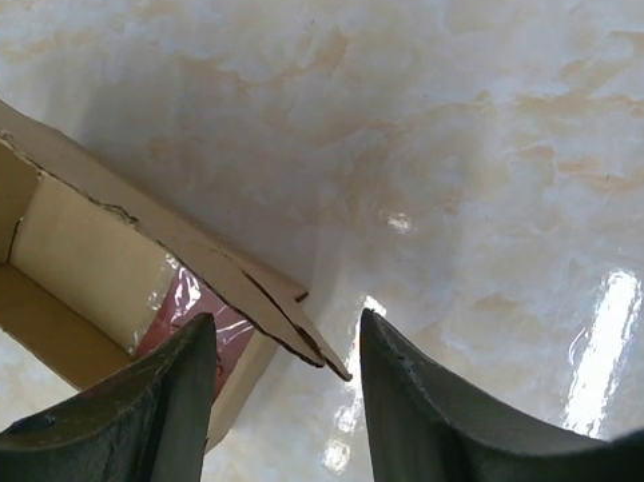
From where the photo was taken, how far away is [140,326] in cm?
29.6

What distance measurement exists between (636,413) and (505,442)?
0.200m

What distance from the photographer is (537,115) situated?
23.7cm

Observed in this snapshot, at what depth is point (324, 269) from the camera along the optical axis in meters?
0.266

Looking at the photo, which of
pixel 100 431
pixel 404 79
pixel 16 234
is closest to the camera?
pixel 100 431

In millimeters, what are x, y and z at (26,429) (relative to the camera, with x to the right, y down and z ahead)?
(-40, 25, 68)

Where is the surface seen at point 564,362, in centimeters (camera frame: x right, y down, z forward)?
(10.7, 5.4, 23.2)

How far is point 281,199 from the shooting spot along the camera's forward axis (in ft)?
0.898

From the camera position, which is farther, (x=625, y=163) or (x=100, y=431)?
(x=625, y=163)

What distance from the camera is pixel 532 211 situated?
237mm

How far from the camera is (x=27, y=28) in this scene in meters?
0.328

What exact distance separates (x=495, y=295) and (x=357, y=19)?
5.90 inches

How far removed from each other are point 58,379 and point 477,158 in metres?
0.278

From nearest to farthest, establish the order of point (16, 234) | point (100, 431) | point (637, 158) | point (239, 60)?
point (100, 431) → point (637, 158) → point (239, 60) → point (16, 234)

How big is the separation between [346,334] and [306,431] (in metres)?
0.056

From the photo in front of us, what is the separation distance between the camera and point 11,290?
29.4 cm

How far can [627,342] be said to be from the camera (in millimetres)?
225

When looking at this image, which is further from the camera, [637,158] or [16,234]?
[16,234]

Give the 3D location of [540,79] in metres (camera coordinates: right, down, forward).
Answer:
(0.097, -0.072, 0.237)

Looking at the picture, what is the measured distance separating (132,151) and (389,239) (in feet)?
0.521

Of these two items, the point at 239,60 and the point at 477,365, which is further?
the point at 239,60

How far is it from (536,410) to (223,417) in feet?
0.486

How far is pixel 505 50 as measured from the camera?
9.50 inches
